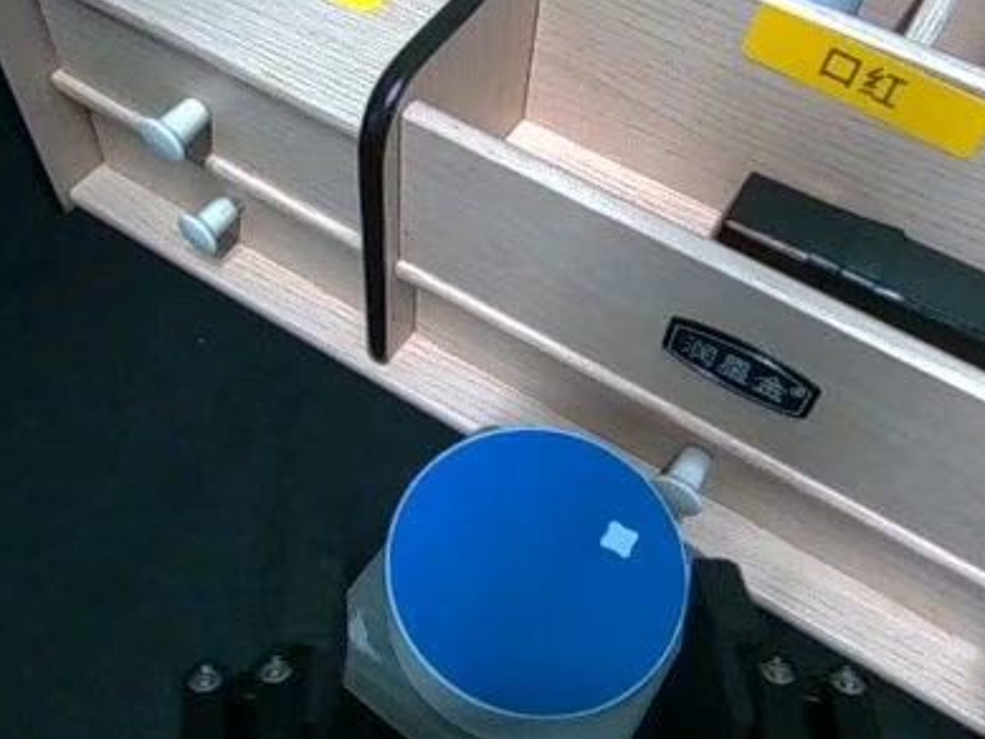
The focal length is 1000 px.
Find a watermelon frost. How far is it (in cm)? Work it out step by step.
Location: (538, 580)
Edges: (385, 535), (659, 683)
Size in the image = √((659 − 385)² + (683 − 535)²) = 311 px
True size ≈ 5.3 cm
Depth = focal length × true size / size in the image = 1000 × 5.3 / 311 = 17.0 cm
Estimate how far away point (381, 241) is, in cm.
21.7
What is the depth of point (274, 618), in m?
0.219
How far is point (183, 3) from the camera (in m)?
0.220
